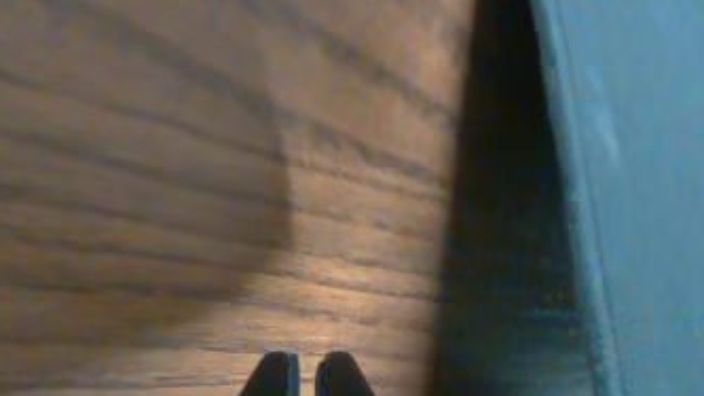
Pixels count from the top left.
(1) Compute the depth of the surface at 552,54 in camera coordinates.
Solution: 11.2 centimeters
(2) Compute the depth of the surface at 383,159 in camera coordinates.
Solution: 12.7 centimeters
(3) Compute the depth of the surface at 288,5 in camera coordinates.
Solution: 10.3 centimeters
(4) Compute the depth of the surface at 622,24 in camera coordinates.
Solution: 13.8 centimeters
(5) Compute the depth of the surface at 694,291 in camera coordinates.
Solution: 13.2 centimeters
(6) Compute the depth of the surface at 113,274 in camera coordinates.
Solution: 9.5 centimeters
